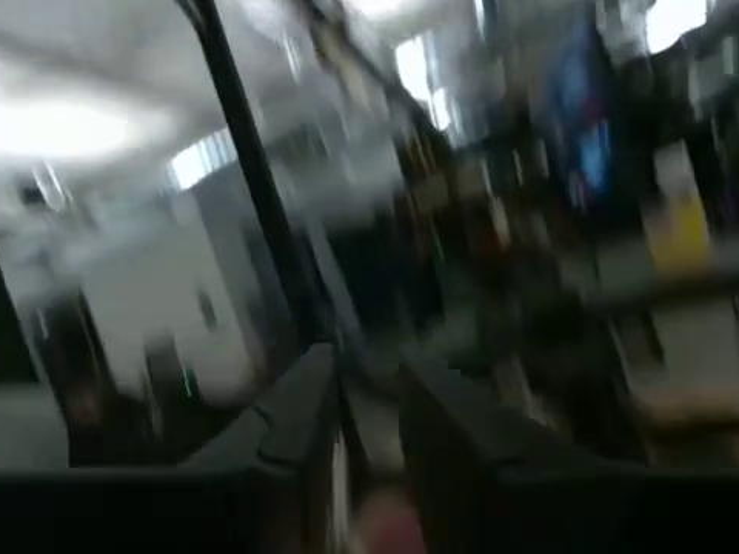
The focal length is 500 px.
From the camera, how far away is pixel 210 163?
3277mm

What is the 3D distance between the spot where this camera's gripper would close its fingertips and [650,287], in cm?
106.3

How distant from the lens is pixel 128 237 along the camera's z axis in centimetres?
329.6

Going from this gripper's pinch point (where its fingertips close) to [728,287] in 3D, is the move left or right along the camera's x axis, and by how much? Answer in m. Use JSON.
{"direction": "right", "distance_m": 0.654}

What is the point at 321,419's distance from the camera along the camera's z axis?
2.87 inches

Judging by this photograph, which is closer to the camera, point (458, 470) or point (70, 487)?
point (70, 487)

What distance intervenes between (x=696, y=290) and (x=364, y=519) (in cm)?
74.2

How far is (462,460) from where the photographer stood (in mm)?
74

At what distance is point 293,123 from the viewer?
10.408 feet

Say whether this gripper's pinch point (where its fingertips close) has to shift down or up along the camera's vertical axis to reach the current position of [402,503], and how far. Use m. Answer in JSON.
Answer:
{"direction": "down", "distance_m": 0.325}

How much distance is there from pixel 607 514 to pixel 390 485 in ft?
2.767

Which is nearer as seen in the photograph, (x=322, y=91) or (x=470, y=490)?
(x=470, y=490)

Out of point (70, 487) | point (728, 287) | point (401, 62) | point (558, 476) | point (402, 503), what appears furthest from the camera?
point (401, 62)

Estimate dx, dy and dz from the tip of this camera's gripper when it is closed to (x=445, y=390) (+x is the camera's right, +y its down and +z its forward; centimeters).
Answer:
(1.3, 0.0, -2.6)

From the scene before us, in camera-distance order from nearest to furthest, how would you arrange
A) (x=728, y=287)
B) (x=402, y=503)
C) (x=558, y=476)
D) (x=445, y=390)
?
(x=558, y=476) → (x=445, y=390) → (x=402, y=503) → (x=728, y=287)

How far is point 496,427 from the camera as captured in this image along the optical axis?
0.071 metres

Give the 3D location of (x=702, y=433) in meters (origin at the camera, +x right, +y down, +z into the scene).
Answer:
(0.441, 0.208, 0.704)

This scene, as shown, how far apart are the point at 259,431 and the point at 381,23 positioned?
3.269 metres

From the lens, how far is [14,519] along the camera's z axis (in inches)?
1.26

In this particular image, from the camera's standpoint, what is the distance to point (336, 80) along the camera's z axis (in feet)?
10.361

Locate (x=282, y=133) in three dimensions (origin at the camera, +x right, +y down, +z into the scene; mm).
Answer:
(-567, -930, 3183)

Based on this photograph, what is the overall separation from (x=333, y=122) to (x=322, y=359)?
10.663ft

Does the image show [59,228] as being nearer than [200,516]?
No

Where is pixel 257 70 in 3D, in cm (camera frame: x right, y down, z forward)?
(-70.2, -129.6, 305.9)

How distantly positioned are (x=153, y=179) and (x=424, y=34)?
1974 mm

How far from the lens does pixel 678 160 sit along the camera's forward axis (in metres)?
1.082

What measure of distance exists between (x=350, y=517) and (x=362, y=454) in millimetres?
102
